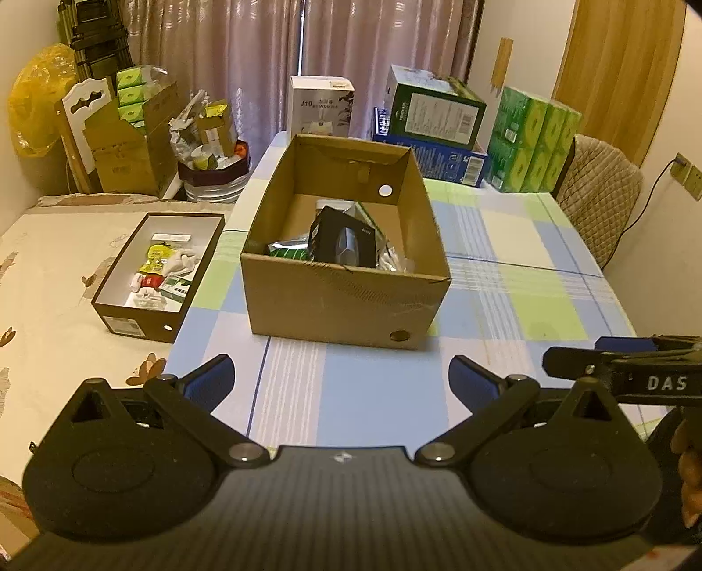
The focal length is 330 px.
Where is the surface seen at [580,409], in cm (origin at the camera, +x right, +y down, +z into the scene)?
(6.7, 3.7, 6.9)

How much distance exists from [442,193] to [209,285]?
53.1 centimetres

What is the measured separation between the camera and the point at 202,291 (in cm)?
43.6

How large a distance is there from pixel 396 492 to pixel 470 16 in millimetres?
1782

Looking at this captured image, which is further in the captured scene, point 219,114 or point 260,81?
point 260,81

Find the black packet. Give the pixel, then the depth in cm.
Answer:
(344,239), 39.2 cm

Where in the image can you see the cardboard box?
(347, 294)

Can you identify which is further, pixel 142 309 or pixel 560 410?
pixel 142 309

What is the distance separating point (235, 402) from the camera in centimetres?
33.1

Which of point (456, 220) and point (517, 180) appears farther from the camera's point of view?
point (517, 180)

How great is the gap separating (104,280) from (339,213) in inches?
23.69

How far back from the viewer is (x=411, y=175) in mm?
529

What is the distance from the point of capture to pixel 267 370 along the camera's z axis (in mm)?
364

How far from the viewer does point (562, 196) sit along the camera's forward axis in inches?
33.35

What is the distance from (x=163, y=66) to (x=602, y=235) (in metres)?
2.23

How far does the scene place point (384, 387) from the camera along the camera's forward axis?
367 millimetres

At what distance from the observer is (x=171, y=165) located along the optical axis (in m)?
1.18

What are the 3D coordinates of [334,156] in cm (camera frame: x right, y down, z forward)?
(-1.7, -22.0, 56.3)

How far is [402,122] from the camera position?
2.125ft
